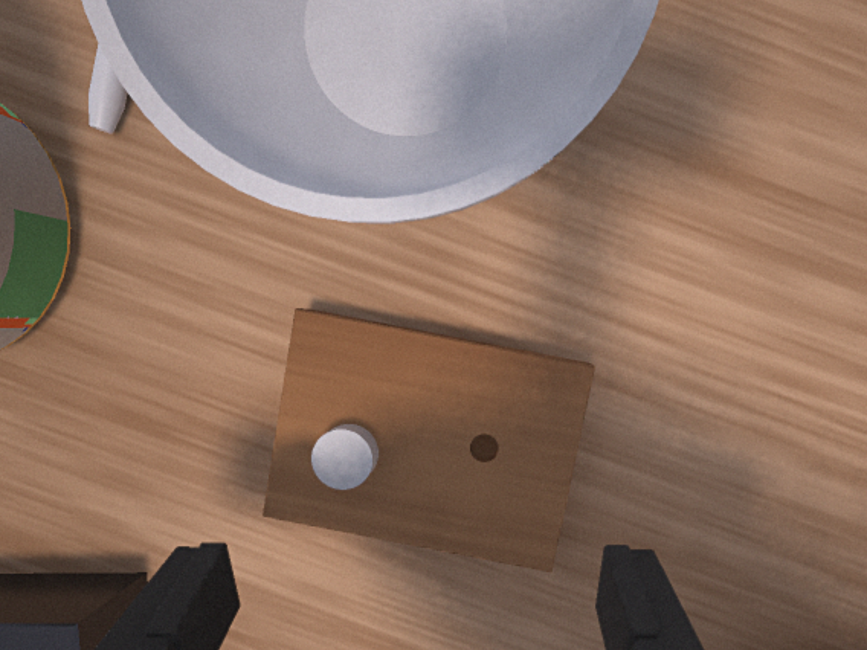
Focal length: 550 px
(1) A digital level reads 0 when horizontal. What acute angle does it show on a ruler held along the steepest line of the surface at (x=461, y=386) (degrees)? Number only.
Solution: 0
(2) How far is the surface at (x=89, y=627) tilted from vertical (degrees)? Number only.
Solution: 0
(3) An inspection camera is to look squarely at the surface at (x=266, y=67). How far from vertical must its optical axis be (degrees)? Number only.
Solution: 49
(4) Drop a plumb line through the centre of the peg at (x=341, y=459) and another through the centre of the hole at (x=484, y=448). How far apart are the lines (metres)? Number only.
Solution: 0.035
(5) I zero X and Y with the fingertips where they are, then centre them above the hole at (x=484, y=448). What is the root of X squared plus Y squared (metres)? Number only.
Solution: 0.020
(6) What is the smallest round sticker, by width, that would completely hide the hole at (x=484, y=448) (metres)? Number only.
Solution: 0.007
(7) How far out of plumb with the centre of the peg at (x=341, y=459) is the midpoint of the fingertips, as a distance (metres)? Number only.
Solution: 0.027
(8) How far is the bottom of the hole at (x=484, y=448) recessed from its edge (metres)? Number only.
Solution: 0.004
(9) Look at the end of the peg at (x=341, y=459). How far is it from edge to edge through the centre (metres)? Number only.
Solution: 0.015
